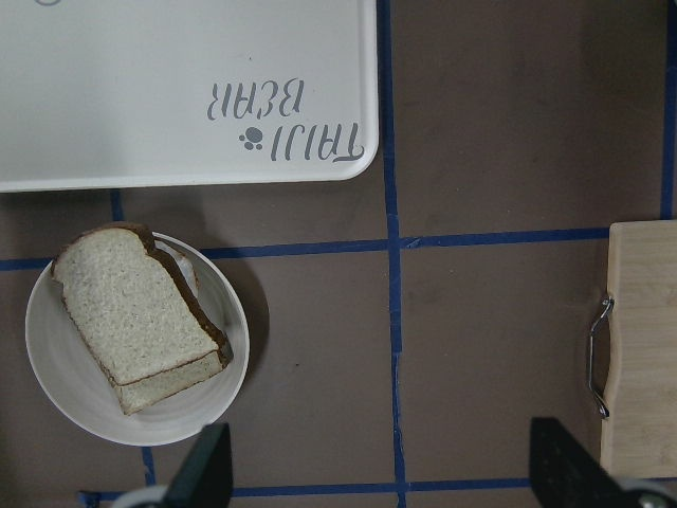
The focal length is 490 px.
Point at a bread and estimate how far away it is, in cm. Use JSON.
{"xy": [130, 302], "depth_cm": 41.7}
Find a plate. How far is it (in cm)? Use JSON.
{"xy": [67, 370], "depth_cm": 45.4}
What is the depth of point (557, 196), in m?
0.425
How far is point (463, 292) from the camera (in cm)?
44.1
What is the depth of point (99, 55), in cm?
41.2
